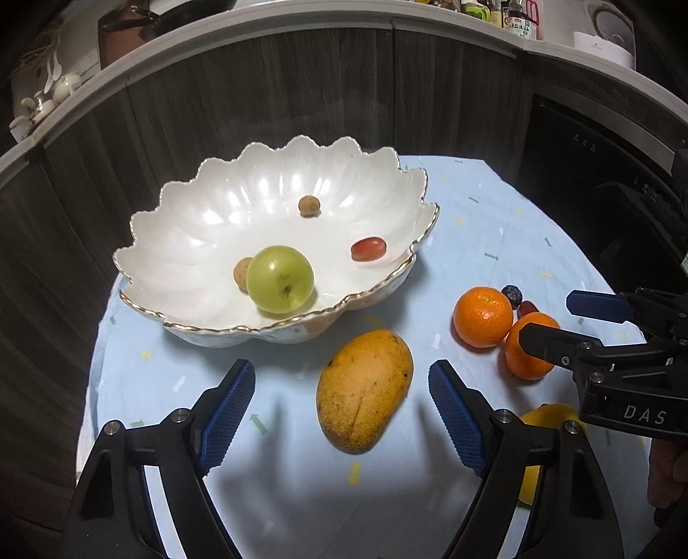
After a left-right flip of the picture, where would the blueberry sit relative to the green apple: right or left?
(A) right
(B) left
B
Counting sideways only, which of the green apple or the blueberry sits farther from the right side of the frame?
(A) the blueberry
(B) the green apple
B
